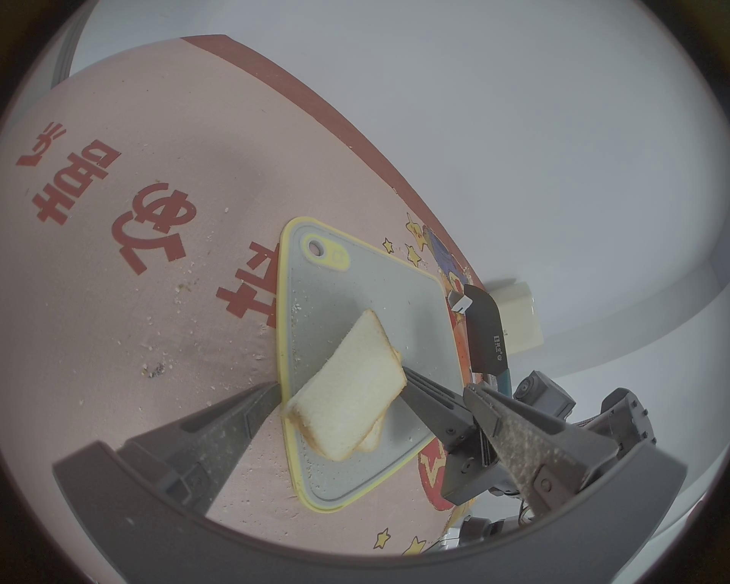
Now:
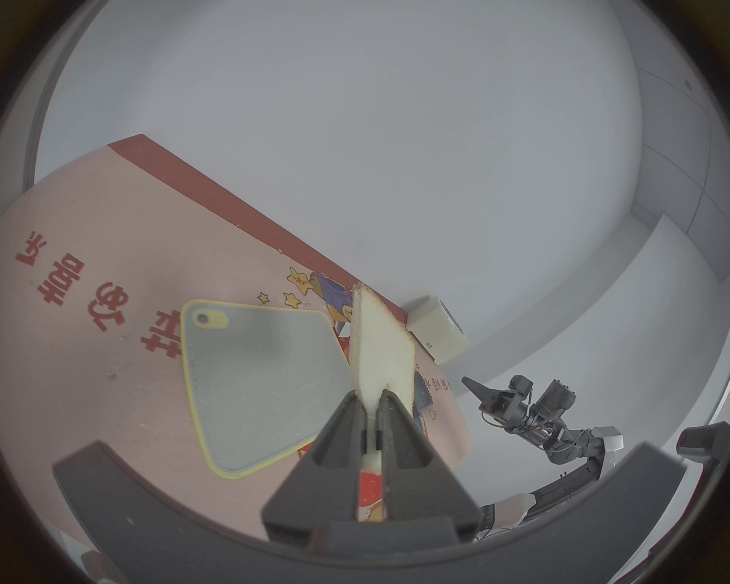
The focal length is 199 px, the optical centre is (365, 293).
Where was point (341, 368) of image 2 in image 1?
[454, 350]
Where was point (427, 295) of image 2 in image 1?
[515, 278]
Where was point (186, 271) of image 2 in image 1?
[293, 186]
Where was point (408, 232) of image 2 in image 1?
[526, 204]
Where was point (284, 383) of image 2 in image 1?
[413, 369]
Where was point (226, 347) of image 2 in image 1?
[354, 314]
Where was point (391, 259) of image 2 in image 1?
[497, 230]
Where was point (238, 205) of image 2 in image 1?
[346, 125]
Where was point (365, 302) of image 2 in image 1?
moved
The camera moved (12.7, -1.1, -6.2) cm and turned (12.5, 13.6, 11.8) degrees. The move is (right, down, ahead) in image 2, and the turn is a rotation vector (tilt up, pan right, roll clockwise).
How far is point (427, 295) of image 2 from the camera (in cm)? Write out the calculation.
Same point in image 1: (515, 278)
Lens distortion: too large to triangulate
Depth by eye ≈ 82.6 cm
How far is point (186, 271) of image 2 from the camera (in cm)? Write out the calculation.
Same point in image 1: (293, 186)
Lens distortion: too large to triangulate
Depth by eye ≈ 20.4 cm
